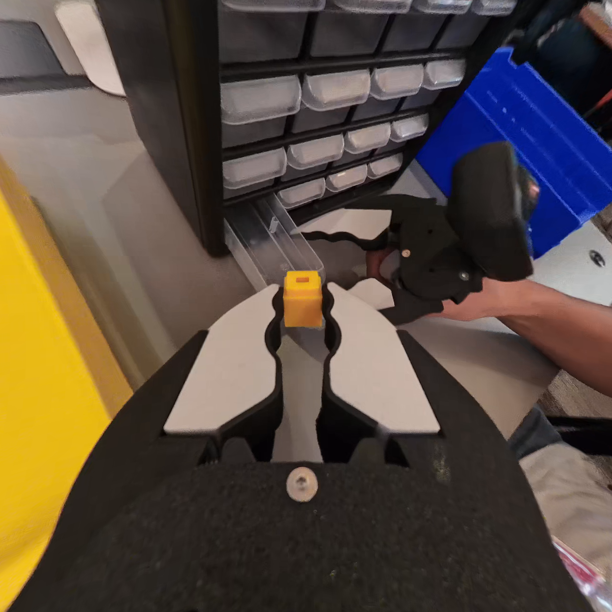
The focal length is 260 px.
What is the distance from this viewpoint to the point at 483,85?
0.445 meters

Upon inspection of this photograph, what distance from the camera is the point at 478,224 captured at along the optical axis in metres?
0.110

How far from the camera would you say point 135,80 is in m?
0.177

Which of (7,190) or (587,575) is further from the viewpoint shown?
(587,575)

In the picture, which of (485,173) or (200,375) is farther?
(485,173)

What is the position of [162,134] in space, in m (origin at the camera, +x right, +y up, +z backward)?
(-0.103, 0.123, -0.184)

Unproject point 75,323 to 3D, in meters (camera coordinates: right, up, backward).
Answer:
(-0.124, -0.009, -0.138)

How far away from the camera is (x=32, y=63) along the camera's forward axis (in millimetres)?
282

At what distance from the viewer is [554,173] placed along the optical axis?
0.424 m

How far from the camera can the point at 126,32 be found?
5.81 inches

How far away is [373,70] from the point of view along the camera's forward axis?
18.0 cm

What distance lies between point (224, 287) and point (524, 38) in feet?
7.546

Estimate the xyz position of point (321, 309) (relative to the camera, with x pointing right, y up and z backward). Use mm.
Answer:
(8, -2, -128)

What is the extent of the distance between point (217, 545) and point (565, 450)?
0.541 m

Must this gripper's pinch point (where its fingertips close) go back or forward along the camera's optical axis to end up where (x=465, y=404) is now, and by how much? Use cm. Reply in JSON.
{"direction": "back", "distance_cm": 7.5}

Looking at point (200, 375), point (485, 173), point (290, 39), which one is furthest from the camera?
point (290, 39)

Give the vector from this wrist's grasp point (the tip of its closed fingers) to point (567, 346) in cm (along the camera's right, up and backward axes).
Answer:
(26.8, -5.1, -11.9)

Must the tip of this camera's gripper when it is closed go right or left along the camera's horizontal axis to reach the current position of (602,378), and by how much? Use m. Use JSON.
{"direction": "right", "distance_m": 0.317}

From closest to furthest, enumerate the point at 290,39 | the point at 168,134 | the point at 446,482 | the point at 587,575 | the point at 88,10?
the point at 446,482 < the point at 290,39 < the point at 168,134 < the point at 587,575 < the point at 88,10

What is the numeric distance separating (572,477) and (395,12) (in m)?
0.540

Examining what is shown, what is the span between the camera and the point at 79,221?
0.238 metres

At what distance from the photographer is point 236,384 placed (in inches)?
2.89

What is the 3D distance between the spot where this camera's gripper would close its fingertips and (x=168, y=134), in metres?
0.140

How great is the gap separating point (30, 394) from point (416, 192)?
473 mm

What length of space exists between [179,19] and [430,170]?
15.69 inches

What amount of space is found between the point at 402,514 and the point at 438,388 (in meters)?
0.037

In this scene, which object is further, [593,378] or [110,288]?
[593,378]
